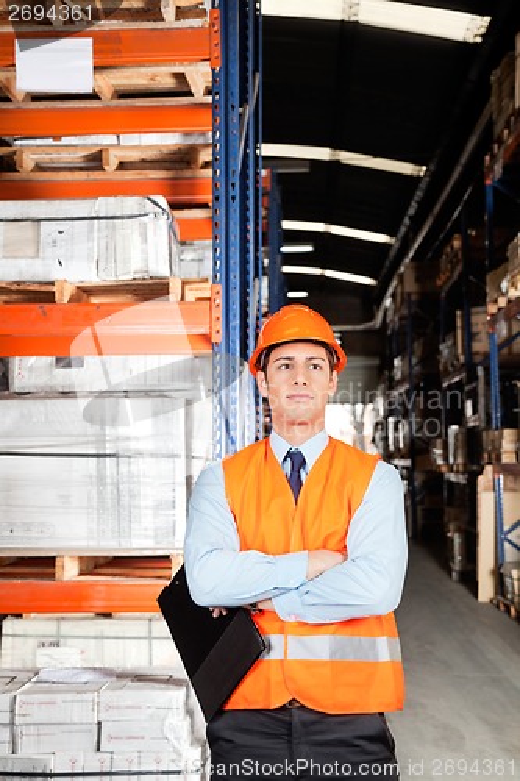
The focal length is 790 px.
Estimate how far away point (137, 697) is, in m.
3.25
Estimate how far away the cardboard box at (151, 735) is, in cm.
325.4
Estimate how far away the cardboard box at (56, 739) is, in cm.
322.9
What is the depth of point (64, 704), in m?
3.23
